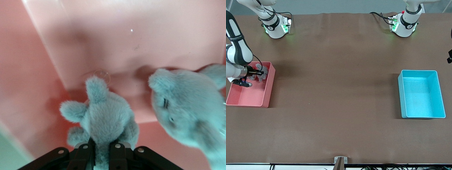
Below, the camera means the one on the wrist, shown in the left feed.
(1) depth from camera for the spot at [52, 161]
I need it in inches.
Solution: 3.9in
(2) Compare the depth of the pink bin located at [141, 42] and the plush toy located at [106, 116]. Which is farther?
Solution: The pink bin
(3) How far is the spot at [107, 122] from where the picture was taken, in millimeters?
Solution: 129mm
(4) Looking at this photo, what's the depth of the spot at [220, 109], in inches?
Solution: 4.9in
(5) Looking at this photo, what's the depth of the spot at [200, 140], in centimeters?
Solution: 11.4cm
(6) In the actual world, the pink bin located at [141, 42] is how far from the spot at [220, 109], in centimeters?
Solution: 10.7cm
